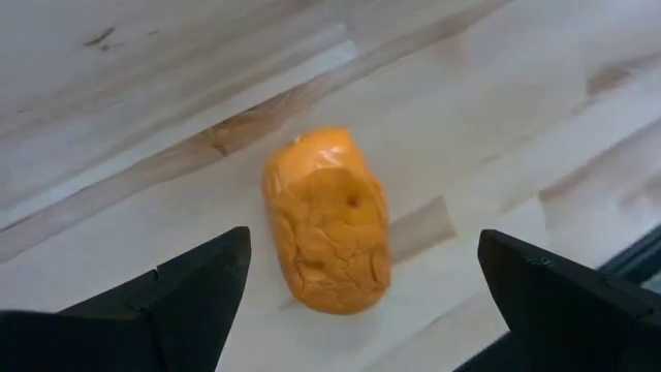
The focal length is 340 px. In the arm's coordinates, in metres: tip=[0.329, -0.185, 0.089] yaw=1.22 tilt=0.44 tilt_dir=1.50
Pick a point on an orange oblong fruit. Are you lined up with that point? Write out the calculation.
Orange oblong fruit: pixel (327, 219)
Spot straight below the gripper: (329, 222)
Offset right in the image: about -0.002 m
Offset up in the image: about 0.002 m
Image right, in the arm's axes = (cos(yaw), sin(yaw)) = (cos(1.22), sin(1.22)) = (0.344, 0.939)
Image up, in the arm's axes = (-sin(yaw), cos(yaw)) = (-0.939, 0.344)
Move = offset right * image right + offset up * image up = -0.002 * (0.344, 0.939) + 0.002 * (-0.939, 0.344) = (-0.003, -0.001) m
Target = tip + move = (0.329, -0.185) + (-0.003, -0.001) = (0.326, -0.186) m
Length of the move = sqrt((-0.003)^2 + (-0.001)^2) = 0.003 m
Lined up (within 0.02 m)? 0.003 < 0.02, so yes
